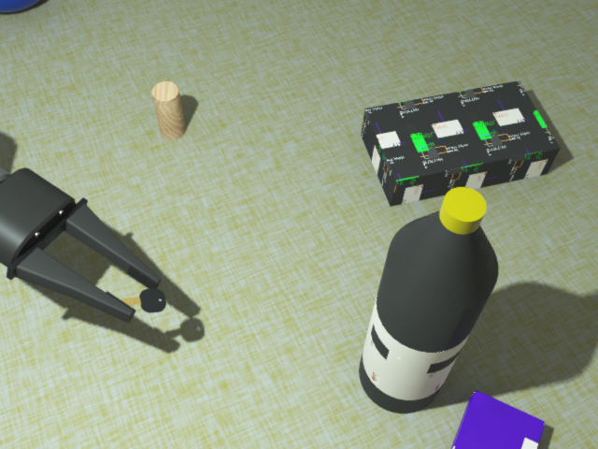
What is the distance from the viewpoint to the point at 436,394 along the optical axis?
729 mm

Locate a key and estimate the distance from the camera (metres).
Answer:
[149,300], 0.662 metres

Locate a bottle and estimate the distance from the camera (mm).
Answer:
(427, 303), 539 mm

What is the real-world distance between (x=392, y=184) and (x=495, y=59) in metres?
0.316

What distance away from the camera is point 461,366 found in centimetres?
76.3

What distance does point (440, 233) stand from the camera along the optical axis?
1.686ft

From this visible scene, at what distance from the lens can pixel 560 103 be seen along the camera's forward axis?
0.984 meters

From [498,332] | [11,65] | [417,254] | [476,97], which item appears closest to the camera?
[417,254]

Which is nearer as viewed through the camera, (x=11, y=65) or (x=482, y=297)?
(x=482, y=297)

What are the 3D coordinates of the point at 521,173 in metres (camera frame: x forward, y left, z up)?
(0.895, -0.281, 0.064)

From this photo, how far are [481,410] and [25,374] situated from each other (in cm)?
47.1

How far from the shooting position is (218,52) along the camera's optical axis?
3.347 feet

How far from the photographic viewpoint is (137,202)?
87.0cm

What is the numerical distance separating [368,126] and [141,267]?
1.198 feet

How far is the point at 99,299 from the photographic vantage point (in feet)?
2.088

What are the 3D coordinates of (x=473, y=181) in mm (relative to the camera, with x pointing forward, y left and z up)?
(880, -216, 53)

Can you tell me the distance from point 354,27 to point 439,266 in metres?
0.627

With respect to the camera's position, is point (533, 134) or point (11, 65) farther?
point (11, 65)

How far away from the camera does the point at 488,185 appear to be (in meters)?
0.897
